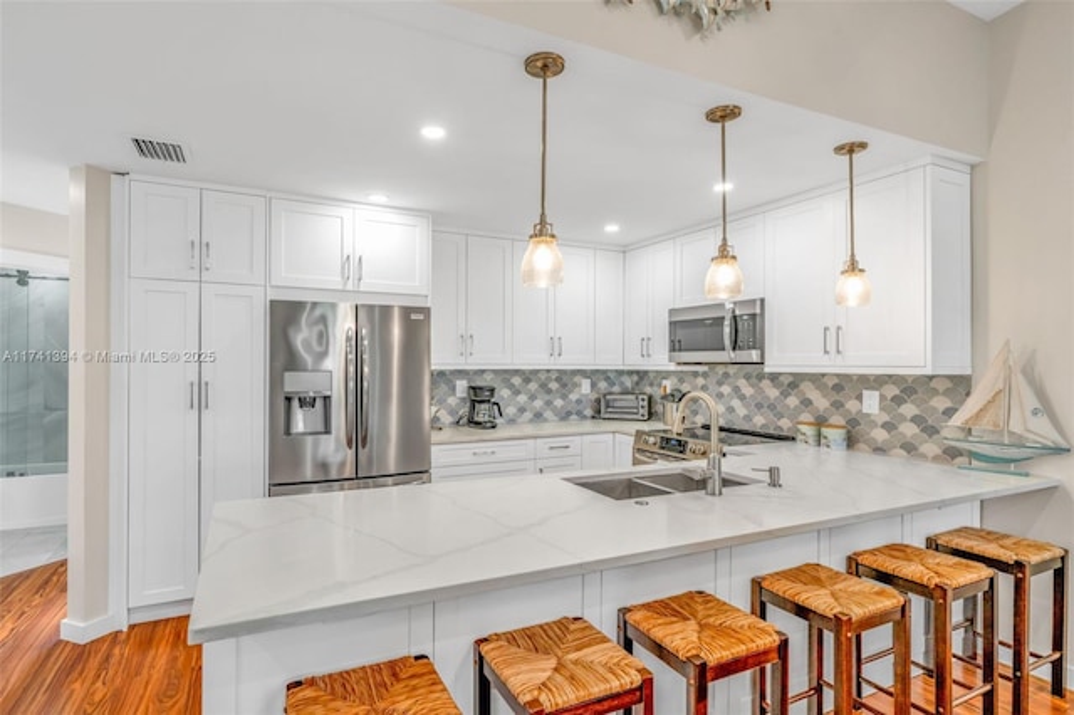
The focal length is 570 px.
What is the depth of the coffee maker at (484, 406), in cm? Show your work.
Opposite edges: (484, 384), (484, 428)
True size ≈ 32.4 cm
Size in the image = 428 - 384 = 44 px
Depth = focal length · true size / size in the image = 570 · 32.4 / 44 = 419.7 cm
